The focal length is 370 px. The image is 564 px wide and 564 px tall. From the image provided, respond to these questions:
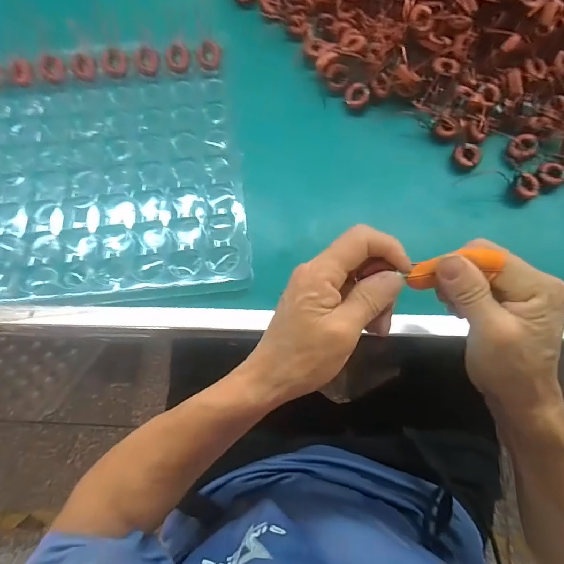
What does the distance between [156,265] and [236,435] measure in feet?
0.568

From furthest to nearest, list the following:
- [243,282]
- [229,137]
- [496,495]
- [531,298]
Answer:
[496,495], [229,137], [243,282], [531,298]

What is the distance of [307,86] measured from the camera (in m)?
0.397

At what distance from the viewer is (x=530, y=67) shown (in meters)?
0.368

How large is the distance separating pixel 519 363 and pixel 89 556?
0.994 ft

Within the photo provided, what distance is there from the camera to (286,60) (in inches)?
15.77

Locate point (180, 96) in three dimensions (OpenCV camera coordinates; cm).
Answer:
(-11.1, -20.2, 39.9)

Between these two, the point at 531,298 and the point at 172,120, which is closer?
the point at 531,298

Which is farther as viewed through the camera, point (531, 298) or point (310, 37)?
point (310, 37)

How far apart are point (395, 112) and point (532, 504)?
378 millimetres

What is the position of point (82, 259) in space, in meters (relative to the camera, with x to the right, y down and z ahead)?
(-0.187, -0.021, 0.345)

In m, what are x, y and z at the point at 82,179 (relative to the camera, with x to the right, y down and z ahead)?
(-0.203, -0.104, 0.374)

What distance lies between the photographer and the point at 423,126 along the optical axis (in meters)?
0.386

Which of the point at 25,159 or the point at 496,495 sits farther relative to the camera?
the point at 496,495

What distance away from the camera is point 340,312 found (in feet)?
0.725

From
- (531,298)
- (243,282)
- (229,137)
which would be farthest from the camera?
(229,137)

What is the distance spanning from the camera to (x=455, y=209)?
1.202 feet

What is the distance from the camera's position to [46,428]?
0.971 meters

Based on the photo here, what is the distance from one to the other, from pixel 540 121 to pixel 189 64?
0.371 meters

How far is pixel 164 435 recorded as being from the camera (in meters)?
0.262

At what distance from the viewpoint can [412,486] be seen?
0.410m

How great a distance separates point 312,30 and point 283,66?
5.4 cm

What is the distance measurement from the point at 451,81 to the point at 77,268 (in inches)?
16.06
